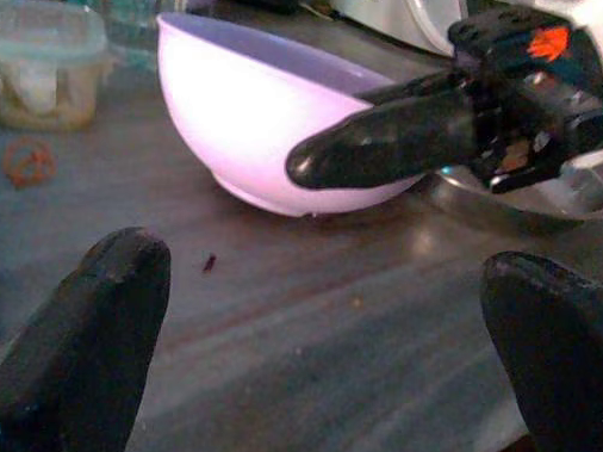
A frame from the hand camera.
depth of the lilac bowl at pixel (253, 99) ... 17.5 cm
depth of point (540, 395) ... 8.0 cm
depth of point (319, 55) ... 28.9 cm
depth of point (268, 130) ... 17.9 cm
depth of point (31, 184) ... 21.2 cm
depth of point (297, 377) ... 16.3 cm
